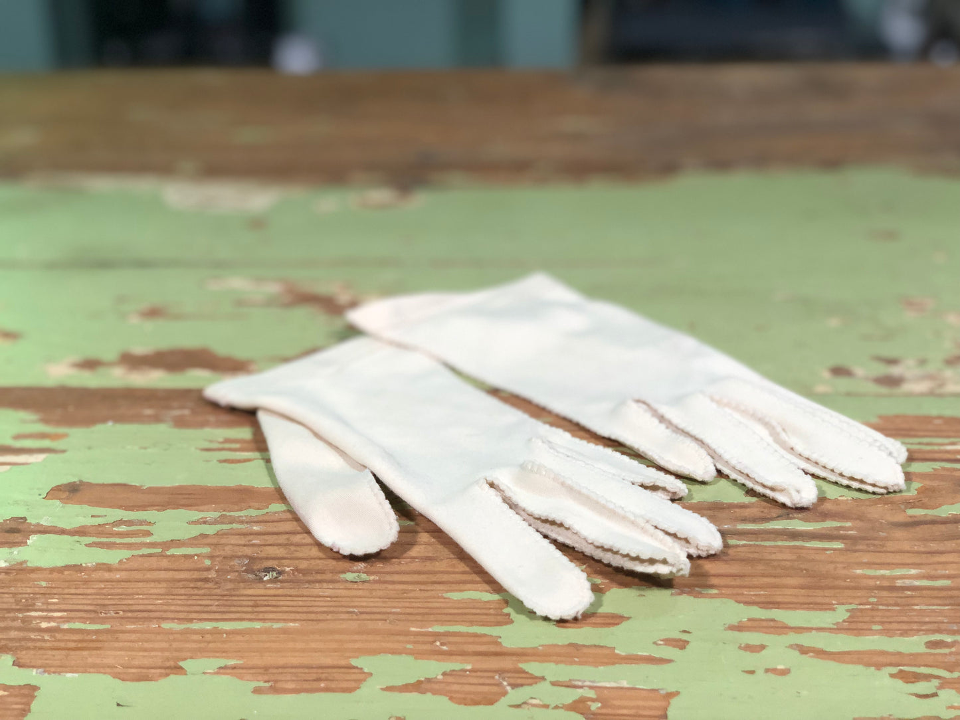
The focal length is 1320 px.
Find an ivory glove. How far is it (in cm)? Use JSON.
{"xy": [640, 385], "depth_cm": 49.1}
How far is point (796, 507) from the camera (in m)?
0.43
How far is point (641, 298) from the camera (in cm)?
59.3
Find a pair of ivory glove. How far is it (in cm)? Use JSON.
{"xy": [530, 456], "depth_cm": 44.4}
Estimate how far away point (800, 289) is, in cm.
60.0
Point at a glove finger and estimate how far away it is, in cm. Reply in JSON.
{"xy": [608, 503], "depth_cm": 40.8}
